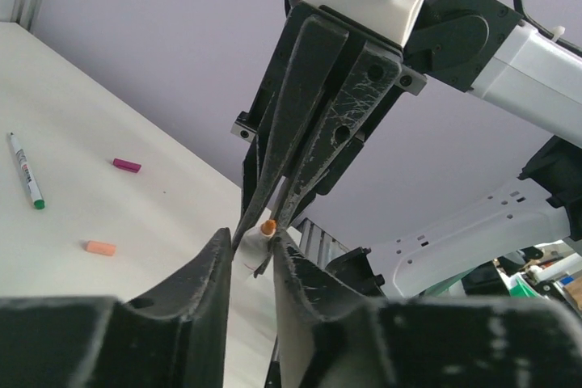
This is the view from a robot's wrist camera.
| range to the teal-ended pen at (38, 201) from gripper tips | 34.6 centimetres |
